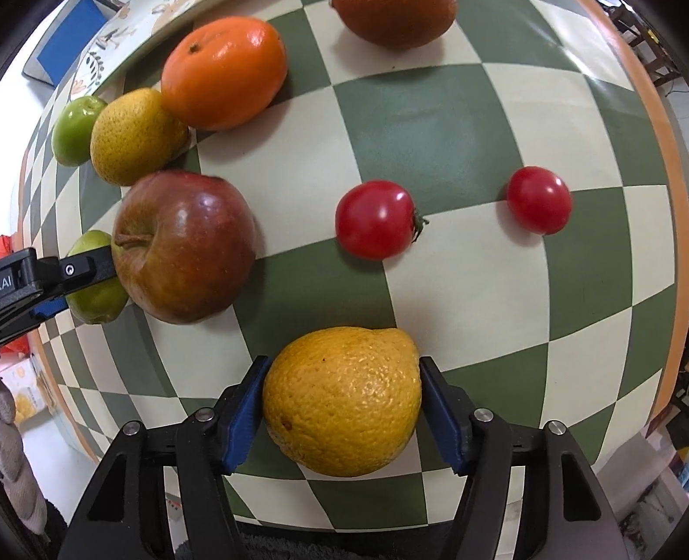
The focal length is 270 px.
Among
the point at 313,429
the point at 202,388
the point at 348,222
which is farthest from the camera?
the point at 202,388

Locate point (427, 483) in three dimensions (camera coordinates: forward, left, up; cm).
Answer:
(13.4, -5.6, -13.4)

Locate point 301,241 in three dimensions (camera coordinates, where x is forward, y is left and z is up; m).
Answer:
(0.119, 0.019, 0.017)

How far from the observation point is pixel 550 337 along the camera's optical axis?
0.106 metres

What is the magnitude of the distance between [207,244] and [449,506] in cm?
22.7

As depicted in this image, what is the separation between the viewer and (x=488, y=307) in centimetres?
11.0

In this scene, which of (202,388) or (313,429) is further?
(202,388)

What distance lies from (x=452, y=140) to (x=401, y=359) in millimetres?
93

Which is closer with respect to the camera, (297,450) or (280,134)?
(297,450)

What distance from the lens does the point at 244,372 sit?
137mm

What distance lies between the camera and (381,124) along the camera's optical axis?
4.08 inches

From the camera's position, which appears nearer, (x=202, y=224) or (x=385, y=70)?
(x=202, y=224)

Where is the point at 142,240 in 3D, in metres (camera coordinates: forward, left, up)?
(0.074, 0.070, 0.015)

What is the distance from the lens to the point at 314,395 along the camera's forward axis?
0.251 feet

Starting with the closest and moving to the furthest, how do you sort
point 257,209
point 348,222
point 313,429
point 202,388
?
1. point 313,429
2. point 348,222
3. point 257,209
4. point 202,388

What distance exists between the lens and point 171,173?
7.6 centimetres

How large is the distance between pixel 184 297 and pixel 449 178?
11.2cm

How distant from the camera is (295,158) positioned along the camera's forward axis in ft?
0.369

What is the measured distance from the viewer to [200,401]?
0.490 feet

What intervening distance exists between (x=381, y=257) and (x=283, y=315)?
57mm

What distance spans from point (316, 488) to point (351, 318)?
0.444 ft

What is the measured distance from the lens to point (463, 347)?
0.115 metres

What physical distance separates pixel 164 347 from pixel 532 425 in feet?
0.791
